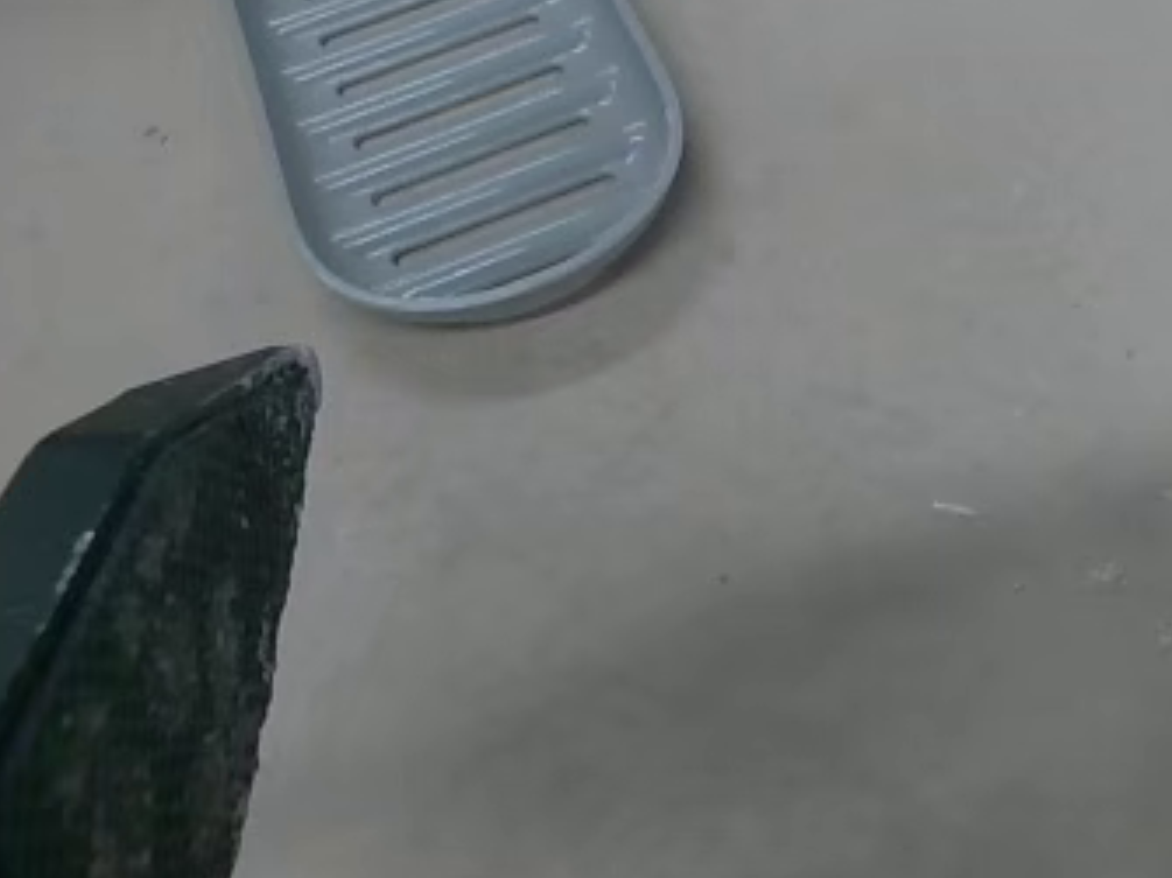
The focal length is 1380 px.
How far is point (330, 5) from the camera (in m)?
0.21
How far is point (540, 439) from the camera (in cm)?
16.2
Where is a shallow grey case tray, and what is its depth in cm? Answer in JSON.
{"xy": [463, 89], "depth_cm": 19.6}
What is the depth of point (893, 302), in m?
0.17
